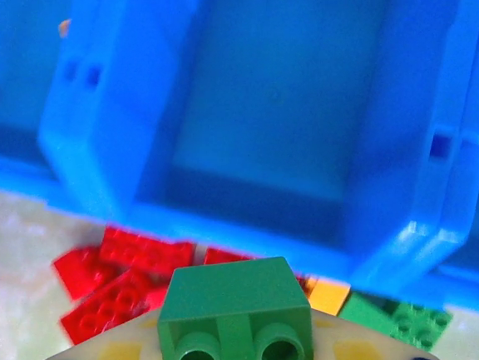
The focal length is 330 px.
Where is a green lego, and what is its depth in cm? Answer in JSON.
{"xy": [234, 330], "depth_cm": 6.7}
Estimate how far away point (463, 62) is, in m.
0.121
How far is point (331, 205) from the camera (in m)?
0.229
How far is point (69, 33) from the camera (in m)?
0.138
